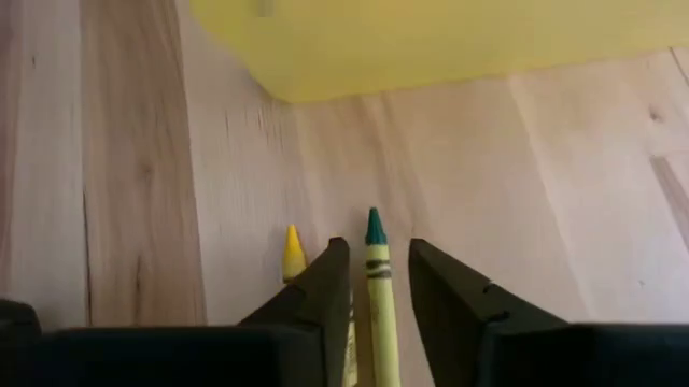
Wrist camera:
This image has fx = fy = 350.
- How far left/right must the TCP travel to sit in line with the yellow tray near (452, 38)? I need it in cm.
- Right: 2.2 cm
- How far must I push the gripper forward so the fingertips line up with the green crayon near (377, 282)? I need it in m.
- 0.007 m
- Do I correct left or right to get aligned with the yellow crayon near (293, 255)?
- Left
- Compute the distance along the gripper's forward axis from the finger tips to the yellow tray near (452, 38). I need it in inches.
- 1.1 in
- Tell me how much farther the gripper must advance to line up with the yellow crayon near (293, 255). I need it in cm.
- 1.4 cm
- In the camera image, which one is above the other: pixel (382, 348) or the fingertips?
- The fingertips
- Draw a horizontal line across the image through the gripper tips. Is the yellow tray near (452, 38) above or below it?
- Above
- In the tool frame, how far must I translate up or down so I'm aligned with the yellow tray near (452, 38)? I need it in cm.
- Up: 6.3 cm
